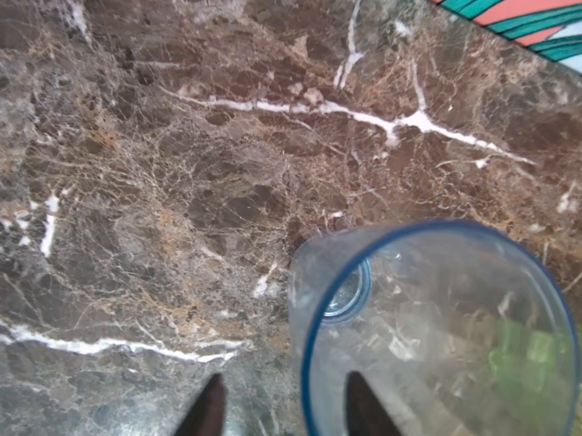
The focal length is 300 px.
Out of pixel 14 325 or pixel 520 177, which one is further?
pixel 520 177

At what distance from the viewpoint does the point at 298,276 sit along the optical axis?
0.729 ft

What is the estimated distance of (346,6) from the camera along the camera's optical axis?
229mm

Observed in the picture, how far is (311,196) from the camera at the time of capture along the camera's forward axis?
225mm

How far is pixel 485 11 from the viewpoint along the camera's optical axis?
0.243 metres

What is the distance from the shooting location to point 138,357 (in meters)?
0.208

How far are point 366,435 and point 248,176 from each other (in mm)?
172

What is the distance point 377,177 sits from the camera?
23.2 centimetres

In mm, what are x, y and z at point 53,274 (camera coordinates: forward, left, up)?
(201, 161, -36)

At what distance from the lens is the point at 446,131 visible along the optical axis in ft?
0.785

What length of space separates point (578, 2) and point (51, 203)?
388 millimetres

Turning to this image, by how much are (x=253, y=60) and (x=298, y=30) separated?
40mm

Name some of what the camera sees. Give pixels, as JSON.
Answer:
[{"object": "tall clear bluish glass", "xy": [438, 352]}]

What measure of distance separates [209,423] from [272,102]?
19.4 centimetres

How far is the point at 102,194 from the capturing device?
206mm

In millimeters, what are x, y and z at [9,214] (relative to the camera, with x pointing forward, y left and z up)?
(198, 189, 2)

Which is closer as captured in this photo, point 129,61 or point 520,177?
point 129,61
